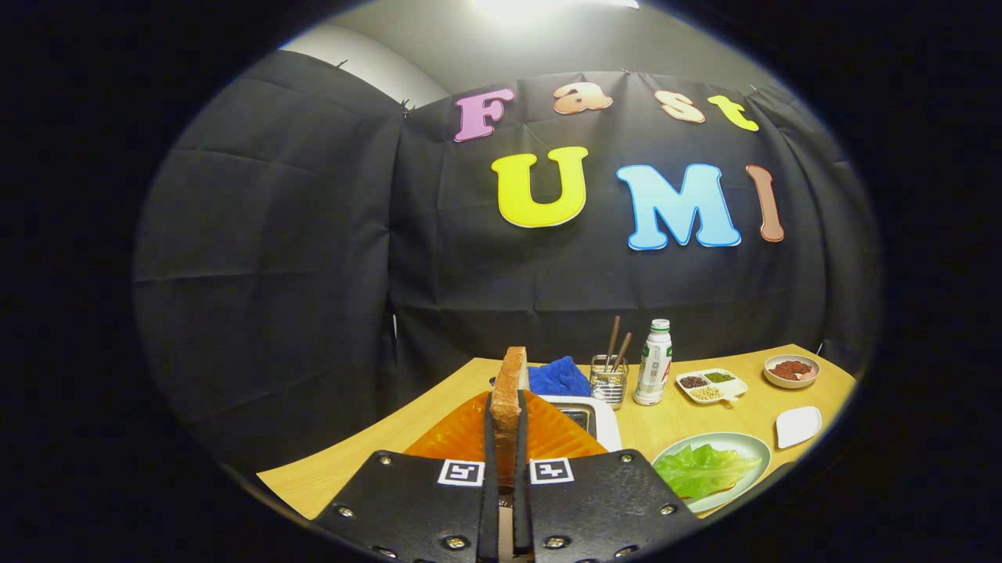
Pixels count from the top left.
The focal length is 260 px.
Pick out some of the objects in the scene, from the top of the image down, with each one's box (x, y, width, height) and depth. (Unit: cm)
1. colorful letter: [455, 88, 59, 54]; 81.2 cm
2. colorful letter: [492, 146, 96, 82]; 76.8 cm
3. colorful letter: [617, 163, 124, 87]; 54.8 cm
4. white bottle: [633, 319, 39, 87]; 41.9 cm
5. blue cloth: [528, 357, 63, 39]; 48.9 cm
6. white divided dish: [539, 395, 83, 57]; 16.5 cm

